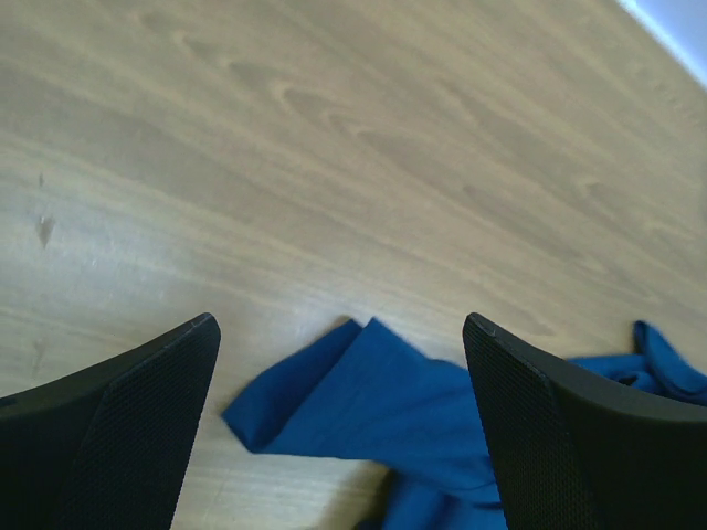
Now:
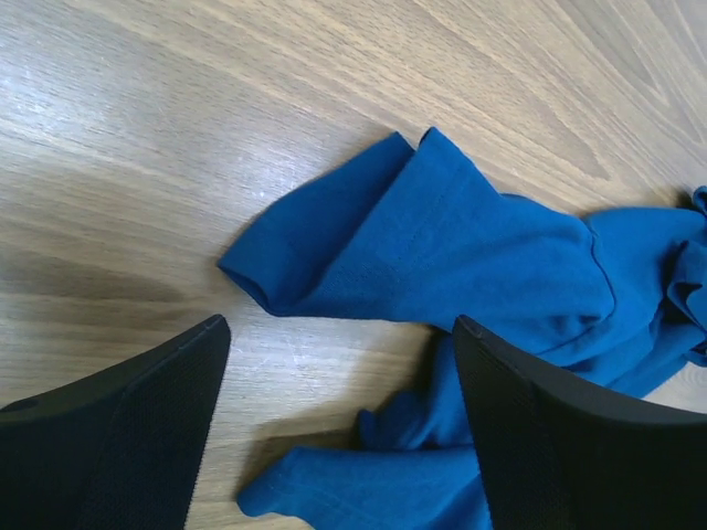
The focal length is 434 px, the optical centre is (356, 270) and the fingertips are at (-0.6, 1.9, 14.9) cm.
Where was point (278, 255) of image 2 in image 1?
[261, 410]
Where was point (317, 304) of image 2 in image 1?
[282, 445]
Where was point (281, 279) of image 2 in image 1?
[258, 428]
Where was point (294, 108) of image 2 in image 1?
[278, 310]
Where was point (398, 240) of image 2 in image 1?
[342, 398]
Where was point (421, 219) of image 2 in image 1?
[358, 383]
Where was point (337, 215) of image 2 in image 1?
[306, 381]
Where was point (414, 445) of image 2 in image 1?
out of view
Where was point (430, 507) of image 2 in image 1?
out of view
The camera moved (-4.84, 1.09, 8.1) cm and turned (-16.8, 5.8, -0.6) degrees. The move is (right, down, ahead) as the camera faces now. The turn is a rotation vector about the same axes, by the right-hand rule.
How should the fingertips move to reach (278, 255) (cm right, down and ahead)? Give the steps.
Same point in image 1: (261, 410)
Lens distortion: small
Without the rotation = (261, 410) rotated by (16.8, -5.8, 0.6) degrees = (219, 279)
Parallax in x = 219 - 278 = -59 px
Pixels from centre = 219 - 356 = -137 px
Depth = (focal length * move right - pixels from centre * move ahead) / parallax = (434 * (-4.84) - (-137) * 8.1) / (-59) = (-2100.56 - (-1109.7)) / (-59) = -990.86 / (-59) = 16.8 cm
Right of the camera = (x - centre x) * depth / focal length = (278 - 356) * 16.8 / 434 = -3.0 cm
Down from the camera = (y - centre y) * depth / focal length = (255 - 270) * 16.8 / 434 = -0.6 cm
Offset = (right, down, depth) - fingertips = (-3.0, -0.6, 16.8) - (-0.6, 1.9, 14.9) = (-2.4, -2.5, 1.9) cm
Is that point where the fingertips would close? no
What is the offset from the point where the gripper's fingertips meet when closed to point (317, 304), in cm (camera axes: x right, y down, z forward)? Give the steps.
Same point in image 1: (282, 445)
Lens distortion: small
Without the rotation = (282, 445) rotated by (16.8, -5.8, 0.6) degrees = (241, 310)
Parallax in x = 241 - 317 = -76 px
Pixels from centre = 241 - 356 = -115 px
Depth = (focal length * move right - pixels from centre * move ahead) / parallax = (434 * (-4.84) - (-115) * 8.1) / (-76) = (-2100.56 - (-931.5)) / (-76) = -1169.06 / (-76) = 15.4 cm
Right of the camera = (x - centre x) * depth / focal length = (317 - 356) * 15.4 / 434 = -1.4 cm
Down from the camera = (y - centre y) * depth / focal length = (304 - 270) * 15.4 / 434 = 1.2 cm
Offset = (right, down, depth) - fingertips = (-1.4, 1.2, 15.4) - (-0.6, 1.9, 14.9) = (-0.8, -0.7, 0.5) cm
Is that point where the fingertips would close? maybe
